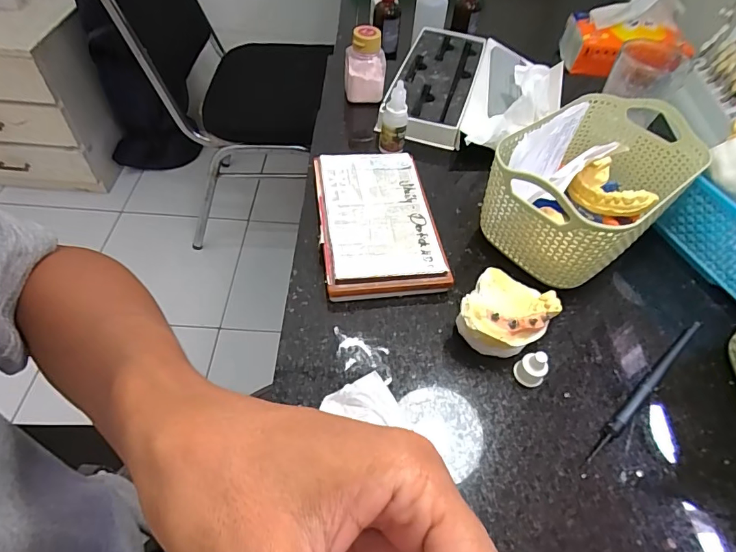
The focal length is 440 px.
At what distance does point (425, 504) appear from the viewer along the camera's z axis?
12.4cm

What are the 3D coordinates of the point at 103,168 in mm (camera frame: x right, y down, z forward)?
(-856, -348, 1430)

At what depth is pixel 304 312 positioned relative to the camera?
33.5cm

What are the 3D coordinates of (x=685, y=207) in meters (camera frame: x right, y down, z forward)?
(0.272, -0.059, 0.378)

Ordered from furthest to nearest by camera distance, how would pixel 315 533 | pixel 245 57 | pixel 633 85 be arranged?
1. pixel 245 57
2. pixel 633 85
3. pixel 315 533

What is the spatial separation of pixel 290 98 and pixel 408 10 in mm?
455

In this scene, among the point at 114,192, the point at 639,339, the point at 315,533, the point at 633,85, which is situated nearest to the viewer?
the point at 315,533

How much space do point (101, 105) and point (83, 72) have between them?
10.5 centimetres

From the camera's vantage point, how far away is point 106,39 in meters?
1.168

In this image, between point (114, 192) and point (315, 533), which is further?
point (114, 192)

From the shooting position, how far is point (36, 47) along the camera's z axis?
1.124 metres

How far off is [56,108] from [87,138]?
119mm

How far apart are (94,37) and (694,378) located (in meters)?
1.466

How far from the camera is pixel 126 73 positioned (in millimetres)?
1229

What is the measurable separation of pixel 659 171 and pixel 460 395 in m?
0.273

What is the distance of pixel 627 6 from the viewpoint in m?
0.649

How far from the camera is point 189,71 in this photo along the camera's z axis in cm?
126.5

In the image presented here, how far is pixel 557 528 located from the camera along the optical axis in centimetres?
25.5

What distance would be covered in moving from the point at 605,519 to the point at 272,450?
0.758 ft

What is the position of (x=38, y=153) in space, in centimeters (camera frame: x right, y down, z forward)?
(-98.7, -36.7, 132.4)

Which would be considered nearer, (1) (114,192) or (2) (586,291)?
(2) (586,291)

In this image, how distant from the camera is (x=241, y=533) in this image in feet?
0.369
